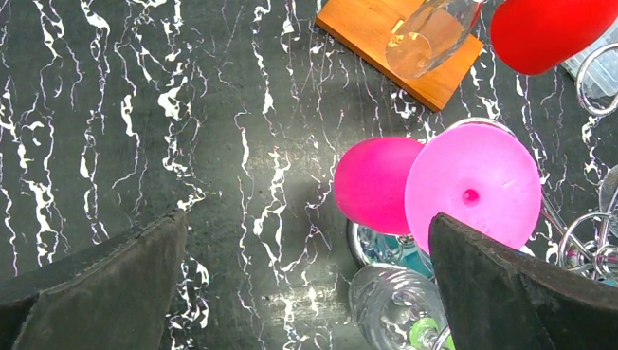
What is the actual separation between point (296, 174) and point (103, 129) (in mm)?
247

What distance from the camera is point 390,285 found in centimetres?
31.4

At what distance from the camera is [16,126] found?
0.495 meters

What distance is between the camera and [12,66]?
0.501 metres

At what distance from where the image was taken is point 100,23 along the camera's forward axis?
52.0 centimetres

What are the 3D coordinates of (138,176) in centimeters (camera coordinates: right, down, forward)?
(-21.2, 0.2, 51.1)

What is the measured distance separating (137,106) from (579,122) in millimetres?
630

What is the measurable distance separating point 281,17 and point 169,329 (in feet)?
1.404

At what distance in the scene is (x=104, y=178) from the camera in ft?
1.657

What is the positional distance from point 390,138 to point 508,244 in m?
0.131

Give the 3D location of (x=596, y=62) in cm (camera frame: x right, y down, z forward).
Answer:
(41.2, -16.2, 57.6)

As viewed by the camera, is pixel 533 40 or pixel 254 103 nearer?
pixel 533 40

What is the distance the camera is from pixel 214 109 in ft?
1.744

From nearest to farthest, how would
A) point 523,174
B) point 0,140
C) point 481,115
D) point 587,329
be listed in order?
point 587,329
point 523,174
point 0,140
point 481,115

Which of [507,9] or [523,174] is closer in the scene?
[523,174]

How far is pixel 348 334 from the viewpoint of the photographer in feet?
1.744

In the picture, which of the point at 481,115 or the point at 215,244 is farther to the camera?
the point at 481,115

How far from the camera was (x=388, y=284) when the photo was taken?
1.039ft

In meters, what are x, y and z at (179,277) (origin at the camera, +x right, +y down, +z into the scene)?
(-0.160, 0.126, 0.507)

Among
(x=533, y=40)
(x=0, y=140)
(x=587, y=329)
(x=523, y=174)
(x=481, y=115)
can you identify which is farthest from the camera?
(x=481, y=115)

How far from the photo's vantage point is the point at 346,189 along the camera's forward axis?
12.45 inches

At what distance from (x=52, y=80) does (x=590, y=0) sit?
1.875 feet

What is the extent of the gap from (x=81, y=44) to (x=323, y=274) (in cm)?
42.6
